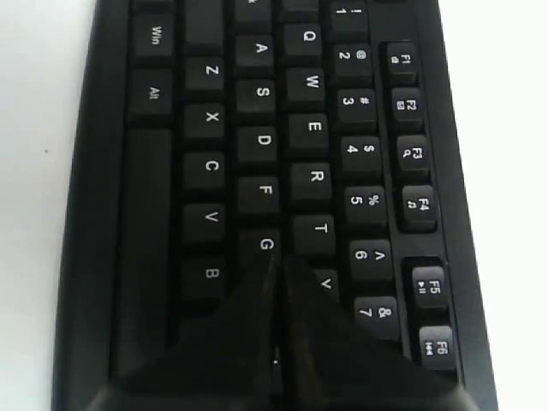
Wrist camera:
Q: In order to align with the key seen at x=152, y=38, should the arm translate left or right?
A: Left
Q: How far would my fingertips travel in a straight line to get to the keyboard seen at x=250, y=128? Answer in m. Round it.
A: Roughly 0.07 metres
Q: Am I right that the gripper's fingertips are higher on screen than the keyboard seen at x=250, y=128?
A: No
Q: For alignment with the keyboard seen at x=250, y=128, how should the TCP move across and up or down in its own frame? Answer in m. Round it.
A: Left: 0.01 metres / up: 0.04 metres
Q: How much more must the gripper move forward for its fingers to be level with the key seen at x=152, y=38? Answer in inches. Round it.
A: Roughly 3 inches
